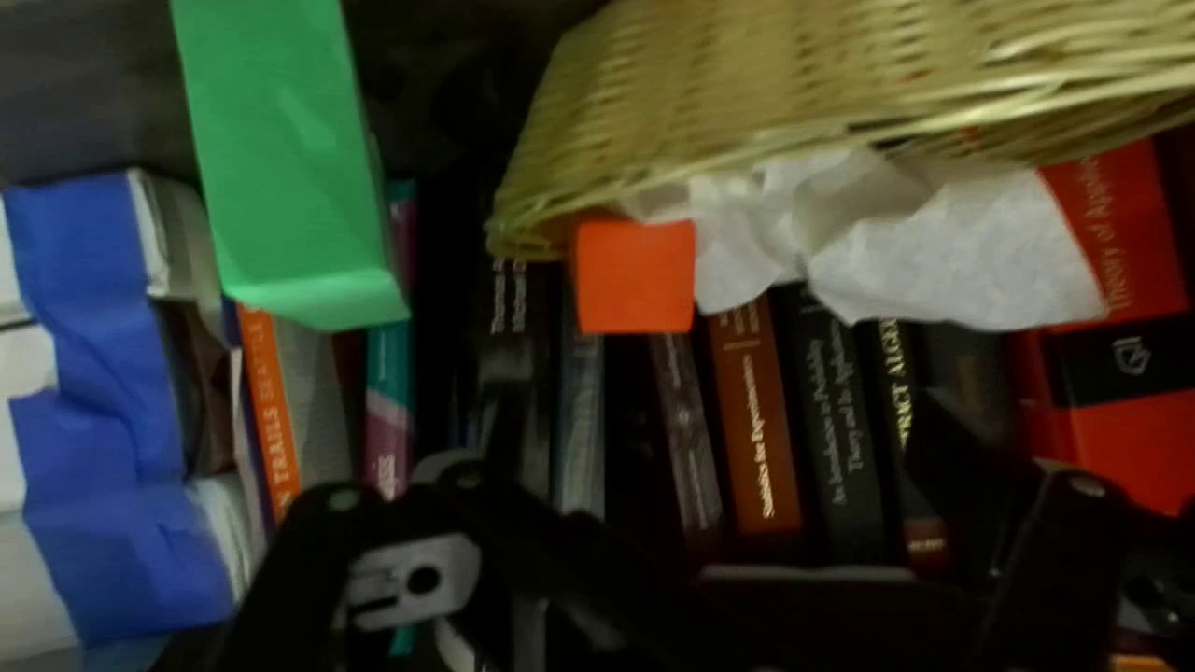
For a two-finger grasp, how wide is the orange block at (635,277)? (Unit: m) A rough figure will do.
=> 0.04
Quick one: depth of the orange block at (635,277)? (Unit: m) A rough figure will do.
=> 0.21
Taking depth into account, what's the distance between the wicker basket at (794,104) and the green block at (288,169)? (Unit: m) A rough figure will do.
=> 0.11
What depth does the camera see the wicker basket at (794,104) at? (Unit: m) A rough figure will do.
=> 0.15
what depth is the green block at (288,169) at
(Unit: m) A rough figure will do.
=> 0.15
